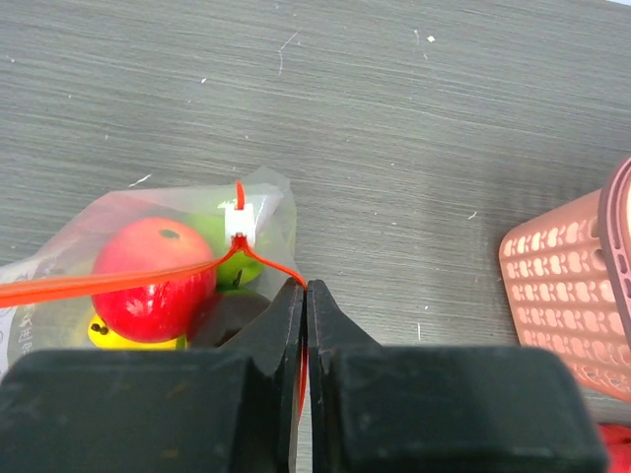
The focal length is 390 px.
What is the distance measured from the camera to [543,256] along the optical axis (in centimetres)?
32.6

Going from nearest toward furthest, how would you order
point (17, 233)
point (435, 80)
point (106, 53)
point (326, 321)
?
point (326, 321)
point (17, 233)
point (106, 53)
point (435, 80)

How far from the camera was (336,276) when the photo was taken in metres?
0.382

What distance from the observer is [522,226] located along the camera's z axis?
1.214 ft

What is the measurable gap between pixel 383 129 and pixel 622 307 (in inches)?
10.42

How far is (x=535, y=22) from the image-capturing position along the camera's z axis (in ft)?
1.519

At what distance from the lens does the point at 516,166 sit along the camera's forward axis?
426 mm

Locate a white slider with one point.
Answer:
(239, 222)

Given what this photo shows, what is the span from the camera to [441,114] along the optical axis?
425 mm

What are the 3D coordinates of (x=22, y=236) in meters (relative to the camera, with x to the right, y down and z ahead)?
(-0.264, -0.005, 0.351)

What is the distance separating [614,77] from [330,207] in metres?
0.390

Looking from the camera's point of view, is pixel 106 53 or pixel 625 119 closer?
pixel 106 53

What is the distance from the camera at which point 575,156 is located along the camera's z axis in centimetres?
43.7

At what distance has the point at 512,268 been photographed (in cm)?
37.7

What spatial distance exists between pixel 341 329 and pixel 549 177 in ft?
1.422

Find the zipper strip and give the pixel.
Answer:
(99,286)

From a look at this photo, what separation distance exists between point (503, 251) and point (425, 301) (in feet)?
0.310

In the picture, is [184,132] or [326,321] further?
[184,132]

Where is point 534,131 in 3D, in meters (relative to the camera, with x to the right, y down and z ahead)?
(0.255, -0.124, 0.436)
